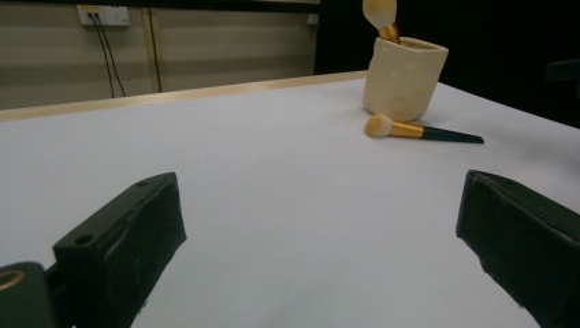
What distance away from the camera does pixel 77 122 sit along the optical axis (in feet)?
1.131

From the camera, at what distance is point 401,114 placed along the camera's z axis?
425mm

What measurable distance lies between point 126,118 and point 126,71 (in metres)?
1.147

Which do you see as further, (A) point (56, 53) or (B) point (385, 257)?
(A) point (56, 53)

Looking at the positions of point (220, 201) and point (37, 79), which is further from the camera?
point (37, 79)

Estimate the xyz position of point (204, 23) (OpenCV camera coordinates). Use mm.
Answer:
(-407, -675, 1421)

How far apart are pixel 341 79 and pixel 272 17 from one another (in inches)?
45.37

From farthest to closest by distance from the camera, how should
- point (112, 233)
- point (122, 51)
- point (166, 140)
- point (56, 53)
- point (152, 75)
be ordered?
point (152, 75) → point (122, 51) → point (56, 53) → point (166, 140) → point (112, 233)

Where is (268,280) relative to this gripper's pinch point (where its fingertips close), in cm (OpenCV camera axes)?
(-2.4, 7.1, 8.4)

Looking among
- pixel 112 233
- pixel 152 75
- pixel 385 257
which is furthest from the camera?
pixel 152 75

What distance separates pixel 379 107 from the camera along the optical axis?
439mm

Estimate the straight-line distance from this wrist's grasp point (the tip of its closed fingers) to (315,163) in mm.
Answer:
215

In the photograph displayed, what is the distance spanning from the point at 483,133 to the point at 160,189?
0.499m

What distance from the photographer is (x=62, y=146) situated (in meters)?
0.300

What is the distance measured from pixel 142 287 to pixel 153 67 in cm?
152.5

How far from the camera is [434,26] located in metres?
0.970

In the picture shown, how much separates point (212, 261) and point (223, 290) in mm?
24

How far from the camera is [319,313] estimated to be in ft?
0.593

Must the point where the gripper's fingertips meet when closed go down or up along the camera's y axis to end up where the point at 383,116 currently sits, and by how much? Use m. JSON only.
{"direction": "up", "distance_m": 0.069}

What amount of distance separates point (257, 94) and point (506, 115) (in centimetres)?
44.5

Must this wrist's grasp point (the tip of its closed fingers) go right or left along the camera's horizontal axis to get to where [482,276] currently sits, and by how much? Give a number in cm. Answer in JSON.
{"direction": "right", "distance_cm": 13.2}

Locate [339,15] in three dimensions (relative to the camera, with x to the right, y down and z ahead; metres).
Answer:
(0.219, -0.636, 1.265)

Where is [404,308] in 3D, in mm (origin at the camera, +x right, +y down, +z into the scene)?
(74, 93, 190)

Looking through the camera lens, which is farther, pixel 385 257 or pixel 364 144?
pixel 364 144

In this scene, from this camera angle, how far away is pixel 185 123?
371 mm

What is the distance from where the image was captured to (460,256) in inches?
9.16

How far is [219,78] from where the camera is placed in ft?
5.282
